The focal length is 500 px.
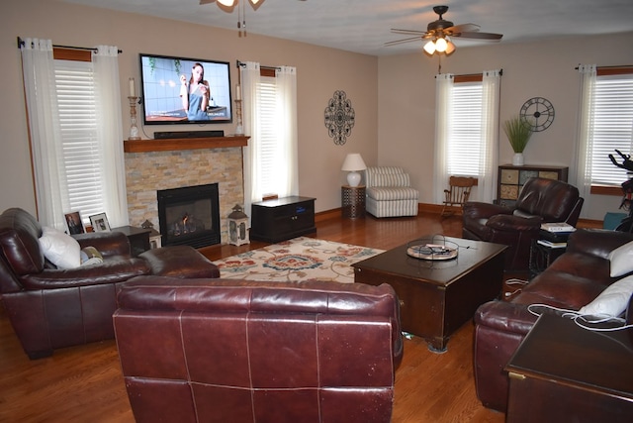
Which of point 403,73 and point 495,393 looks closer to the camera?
point 495,393

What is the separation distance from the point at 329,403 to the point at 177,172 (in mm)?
4563

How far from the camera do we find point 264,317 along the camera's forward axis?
2.11 metres

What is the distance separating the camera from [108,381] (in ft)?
10.6

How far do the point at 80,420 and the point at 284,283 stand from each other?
5.08ft

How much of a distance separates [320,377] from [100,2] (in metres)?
4.60

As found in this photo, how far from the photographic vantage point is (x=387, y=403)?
84.2 inches

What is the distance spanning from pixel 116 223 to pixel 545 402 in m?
4.83

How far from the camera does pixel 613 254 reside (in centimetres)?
366

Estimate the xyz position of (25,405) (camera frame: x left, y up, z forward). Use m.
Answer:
(1.69, -1.13, 2.94)

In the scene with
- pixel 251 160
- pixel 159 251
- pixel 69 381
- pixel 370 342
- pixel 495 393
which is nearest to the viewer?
pixel 370 342

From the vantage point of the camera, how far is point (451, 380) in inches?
125

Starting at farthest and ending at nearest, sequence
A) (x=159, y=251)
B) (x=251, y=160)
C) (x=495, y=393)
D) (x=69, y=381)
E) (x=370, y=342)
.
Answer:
(x=251, y=160) > (x=159, y=251) > (x=69, y=381) > (x=495, y=393) > (x=370, y=342)

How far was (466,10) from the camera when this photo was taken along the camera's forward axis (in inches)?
217

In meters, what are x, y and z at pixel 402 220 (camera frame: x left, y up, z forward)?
(-1.43, -0.15, 8.43)

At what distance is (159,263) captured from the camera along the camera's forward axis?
4.03 m

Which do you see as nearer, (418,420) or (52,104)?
(418,420)

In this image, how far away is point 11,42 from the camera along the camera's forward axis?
15.4 ft

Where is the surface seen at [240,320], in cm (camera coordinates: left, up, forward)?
(32, -46, 211)

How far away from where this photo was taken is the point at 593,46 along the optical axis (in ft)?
24.0

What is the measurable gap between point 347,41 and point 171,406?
21.1 feet

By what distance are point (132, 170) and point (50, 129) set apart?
3.27 feet

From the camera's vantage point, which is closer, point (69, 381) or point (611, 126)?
point (69, 381)
